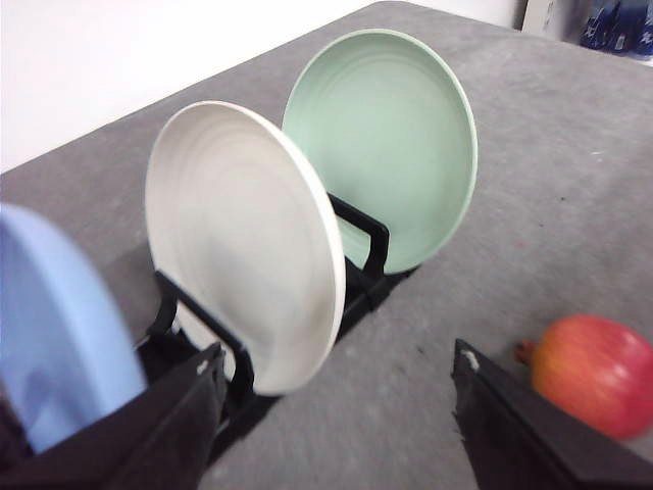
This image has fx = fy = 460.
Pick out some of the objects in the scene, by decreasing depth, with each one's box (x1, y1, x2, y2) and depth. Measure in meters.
1. light green plate: [283, 30, 478, 274], 0.411 m
2. white plate: [146, 101, 346, 394], 0.351 m
3. red pomegranate: [515, 314, 653, 439], 0.292 m
4. blue plate: [0, 203, 146, 453], 0.203 m

